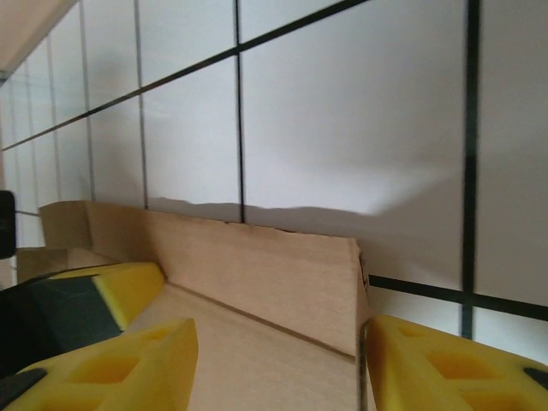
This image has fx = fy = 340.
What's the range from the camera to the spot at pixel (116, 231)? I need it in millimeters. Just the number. 255
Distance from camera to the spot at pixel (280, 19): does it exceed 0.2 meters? No.
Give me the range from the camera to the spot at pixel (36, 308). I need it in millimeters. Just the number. 181
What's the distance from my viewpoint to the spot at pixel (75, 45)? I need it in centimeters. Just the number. 30.4
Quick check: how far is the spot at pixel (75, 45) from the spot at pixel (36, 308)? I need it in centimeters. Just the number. 24.2
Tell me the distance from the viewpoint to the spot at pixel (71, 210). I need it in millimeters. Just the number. 296
